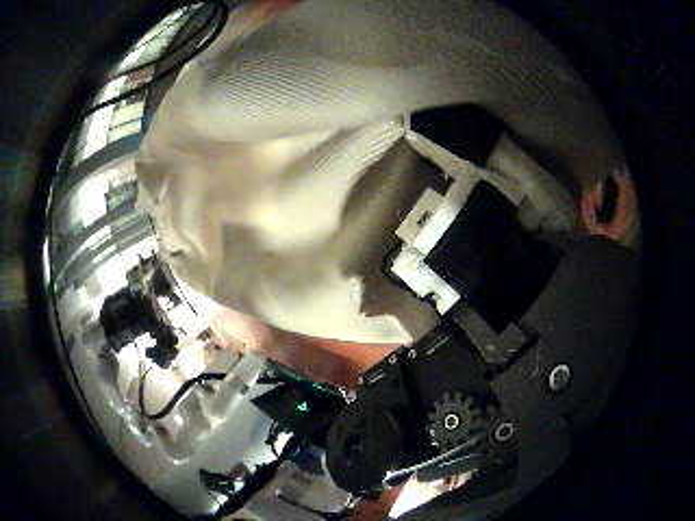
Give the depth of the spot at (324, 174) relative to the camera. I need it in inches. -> Around 3.5 in.
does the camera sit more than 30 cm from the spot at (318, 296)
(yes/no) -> No.
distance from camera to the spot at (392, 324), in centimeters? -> Around 11.7 cm.
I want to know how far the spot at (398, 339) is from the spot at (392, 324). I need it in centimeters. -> Around 1.9 cm.
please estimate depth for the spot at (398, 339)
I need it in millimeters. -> Around 121 mm.
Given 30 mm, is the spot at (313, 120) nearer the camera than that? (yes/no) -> No.
